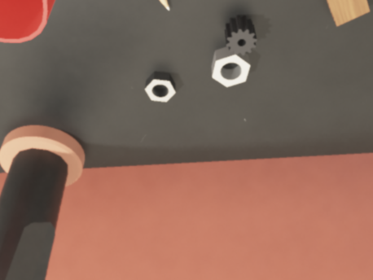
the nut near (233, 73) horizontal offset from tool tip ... right 2.3 centimeters
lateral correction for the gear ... right
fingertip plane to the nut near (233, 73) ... 26.2 centimeters
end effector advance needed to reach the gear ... 24.9 centimeters
